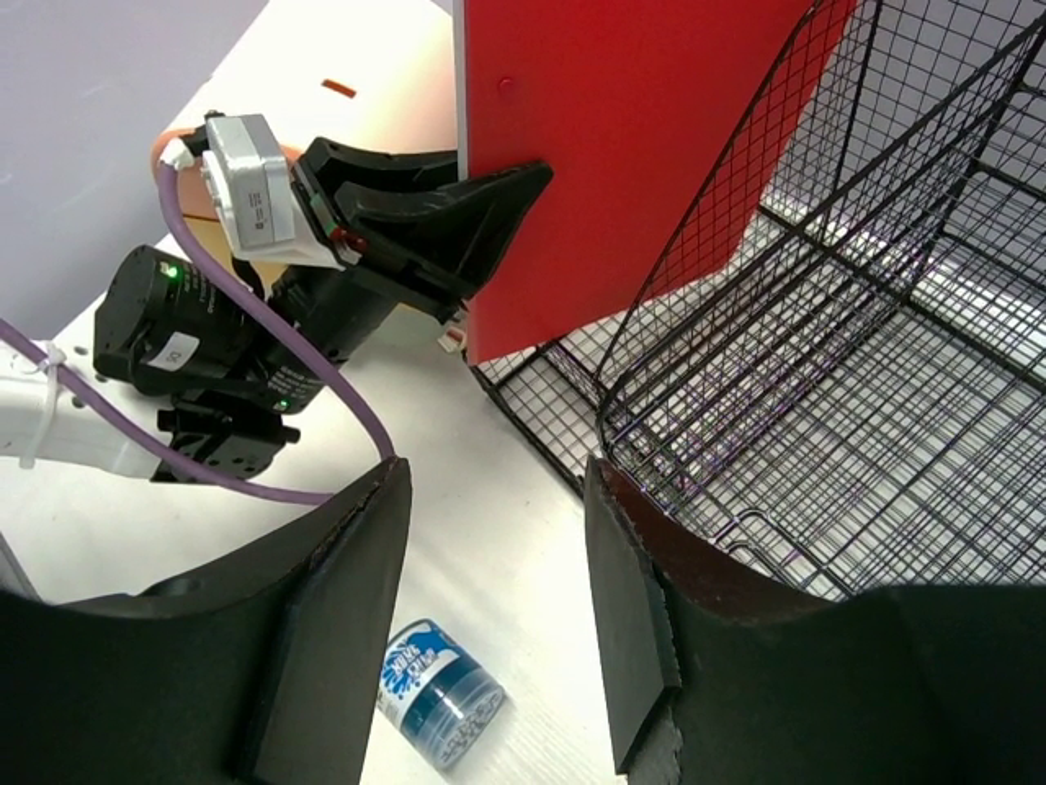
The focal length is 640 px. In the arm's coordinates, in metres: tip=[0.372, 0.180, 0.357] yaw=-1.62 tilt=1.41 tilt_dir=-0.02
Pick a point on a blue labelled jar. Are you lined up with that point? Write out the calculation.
Blue labelled jar: at (437, 694)
Where the gripper would land if lowered straight down: (626, 669)
Offset right in the image: about -0.114 m
Offset up in the image: about -0.020 m
Image right, in the arm's axes = (cos(yaw), sin(yaw)) = (cos(-1.62), sin(-1.62)) = (-0.049, -0.999)
Image up, in the arm's axes = (-sin(yaw), cos(yaw)) = (0.999, -0.049)
Move = offset right * image right + offset up * image up = -0.114 * (-0.049, -0.999) + (-0.020) * (0.999, -0.049) = (-0.014, 0.115) m
Goal = tip + move = (0.372, 0.180) + (-0.014, 0.115) = (0.358, 0.295) m
Length of the move = sqrt((-0.014)^2 + 0.115^2) = 0.116 m
Lined up (within 0.02 m)? 0.116 >= 0.02, so no
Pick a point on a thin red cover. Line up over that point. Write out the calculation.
Thin red cover: at (626, 94)
Where the gripper would land if lowered straight down: (626, 669)
Offset right in the image: about 0.042 m
Offset up in the image: about 0.251 m
Image right, in the arm's axes = (cos(yaw), sin(yaw)) = (cos(-1.62), sin(-1.62)) = (-0.049, -0.999)
Image up, in the arm's axes = (-sin(yaw), cos(yaw)) = (0.999, -0.049)
Move = offset right * image right + offset up * image up = 0.042 * (-0.049, -0.999) + 0.251 * (0.999, -0.049) = (0.249, -0.054) m
Goal = tip + move = (0.372, 0.180) + (0.249, -0.054) = (0.621, 0.126) m
Length of the move = sqrt(0.249^2 + (-0.054)^2) = 0.255 m
Lined up already (within 0.02 m)? 0.255 >= 0.02, so no
